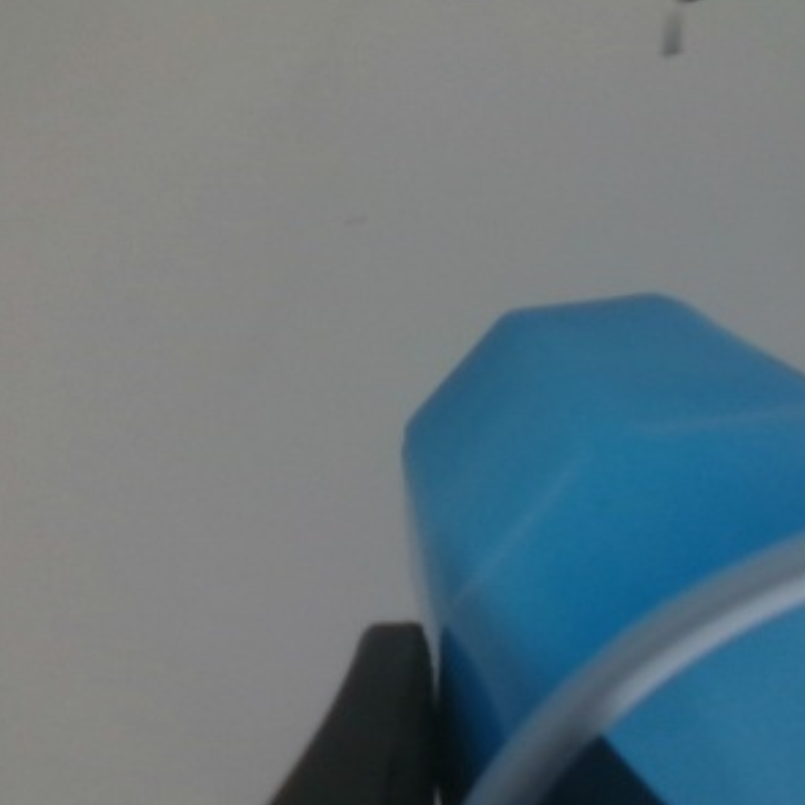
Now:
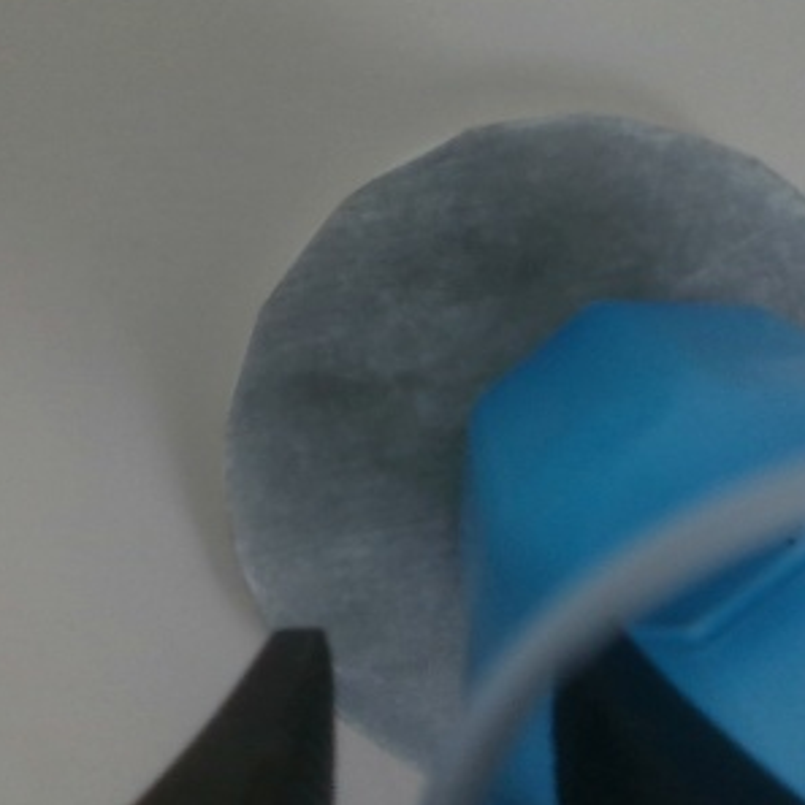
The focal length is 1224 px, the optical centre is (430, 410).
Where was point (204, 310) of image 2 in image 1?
out of view
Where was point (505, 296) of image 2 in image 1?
out of view
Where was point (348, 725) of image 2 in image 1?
out of view
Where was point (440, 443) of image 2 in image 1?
out of view
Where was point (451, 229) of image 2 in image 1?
out of view
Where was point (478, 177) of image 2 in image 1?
out of view
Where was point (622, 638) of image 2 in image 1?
on the gripper
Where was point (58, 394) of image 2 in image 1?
[778, 105]
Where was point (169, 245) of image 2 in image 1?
out of view
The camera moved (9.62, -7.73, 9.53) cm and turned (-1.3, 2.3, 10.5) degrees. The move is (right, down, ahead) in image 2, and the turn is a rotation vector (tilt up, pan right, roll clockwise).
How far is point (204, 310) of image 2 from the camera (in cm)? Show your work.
In image 1: out of view, so can't triangulate
Estimated depth ≈ 15.9 cm
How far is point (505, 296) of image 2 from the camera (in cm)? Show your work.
In image 1: out of view, so can't triangulate
Estimated depth ≈ 15.6 cm
